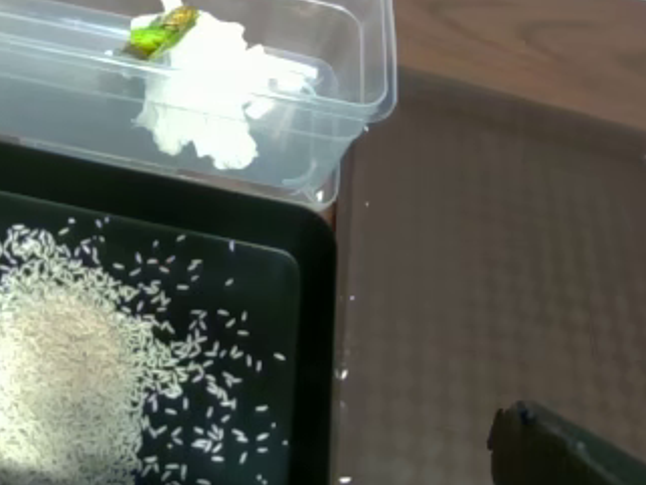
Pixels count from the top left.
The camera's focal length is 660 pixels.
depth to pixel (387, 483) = 15 inches
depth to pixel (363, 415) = 15 inches
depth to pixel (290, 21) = 18 inches
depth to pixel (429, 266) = 18 inches
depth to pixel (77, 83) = 14 inches
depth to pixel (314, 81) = 19 inches
